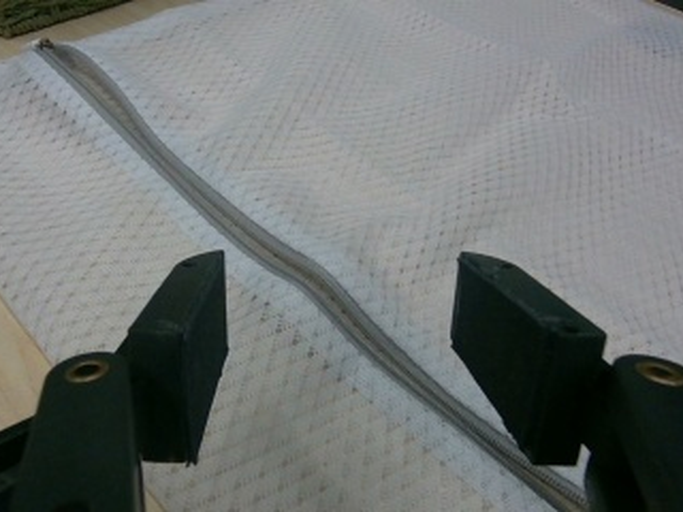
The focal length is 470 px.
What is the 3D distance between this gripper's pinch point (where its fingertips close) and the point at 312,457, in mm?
63

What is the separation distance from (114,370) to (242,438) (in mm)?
88

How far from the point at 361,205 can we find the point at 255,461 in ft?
0.381

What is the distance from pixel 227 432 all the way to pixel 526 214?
165 millimetres

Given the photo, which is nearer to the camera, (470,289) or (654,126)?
(470,289)

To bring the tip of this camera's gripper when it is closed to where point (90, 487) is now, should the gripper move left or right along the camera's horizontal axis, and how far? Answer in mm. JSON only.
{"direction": "left", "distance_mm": 24}

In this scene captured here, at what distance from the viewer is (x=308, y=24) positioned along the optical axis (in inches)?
11.66

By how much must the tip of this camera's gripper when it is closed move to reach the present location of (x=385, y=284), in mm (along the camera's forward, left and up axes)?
(71, -18, -5)

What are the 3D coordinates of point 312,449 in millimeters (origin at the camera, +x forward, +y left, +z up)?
(143, 9, -60)

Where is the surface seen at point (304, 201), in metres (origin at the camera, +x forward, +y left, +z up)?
(0.205, 0.017, 0.024)

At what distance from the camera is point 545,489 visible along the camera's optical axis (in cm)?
15.0

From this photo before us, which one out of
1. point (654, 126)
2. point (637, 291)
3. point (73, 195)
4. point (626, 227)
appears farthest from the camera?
point (654, 126)

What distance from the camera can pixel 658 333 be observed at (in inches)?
7.76

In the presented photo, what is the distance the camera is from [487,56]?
30.8 centimetres

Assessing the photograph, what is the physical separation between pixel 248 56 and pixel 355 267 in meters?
0.157

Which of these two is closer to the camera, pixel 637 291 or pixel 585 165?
pixel 637 291

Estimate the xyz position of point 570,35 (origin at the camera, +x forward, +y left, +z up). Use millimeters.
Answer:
(348, -164, 160)

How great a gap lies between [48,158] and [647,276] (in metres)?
0.273

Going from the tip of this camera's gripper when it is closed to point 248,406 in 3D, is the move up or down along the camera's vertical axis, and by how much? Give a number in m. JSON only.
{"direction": "down", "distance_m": 0.042}

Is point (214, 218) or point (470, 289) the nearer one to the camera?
point (470, 289)

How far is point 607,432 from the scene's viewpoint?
7.1 cm

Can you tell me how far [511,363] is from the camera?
0.083 metres

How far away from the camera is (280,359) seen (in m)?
0.157

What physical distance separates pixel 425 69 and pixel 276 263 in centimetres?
17.6

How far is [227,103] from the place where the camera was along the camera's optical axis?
0.237m

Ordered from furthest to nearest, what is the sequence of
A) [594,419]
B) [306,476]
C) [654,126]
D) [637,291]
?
1. [654,126]
2. [637,291]
3. [306,476]
4. [594,419]

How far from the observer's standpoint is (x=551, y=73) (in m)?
0.307
